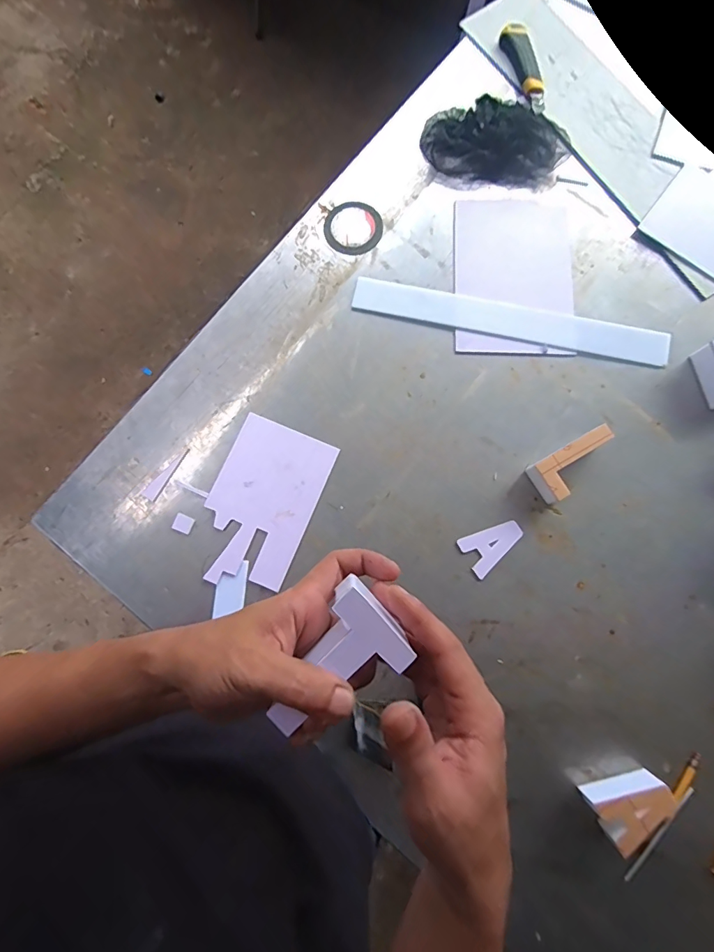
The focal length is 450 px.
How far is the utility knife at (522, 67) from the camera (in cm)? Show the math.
Edge pixels: (508, 24), (539, 112)
Physical span across the line of sight ≈ 14.5 cm
Span in the image = √((539 - 508)² + (112 - 24)²) = 93 px
Depth = focal length · physical span / span in the image = 450 · 14.5 / 93 = 70.2 cm
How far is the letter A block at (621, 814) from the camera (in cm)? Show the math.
Edge pixels: (579, 785), (628, 859)
Physical span across the line of sight ≈ 10.1 cm
Span in the image = √((628 - 579)² + (859 - 785)²) = 89 px
Depth = focal length · physical span / span in the image = 450 · 10.1 / 89 = 51.1 cm
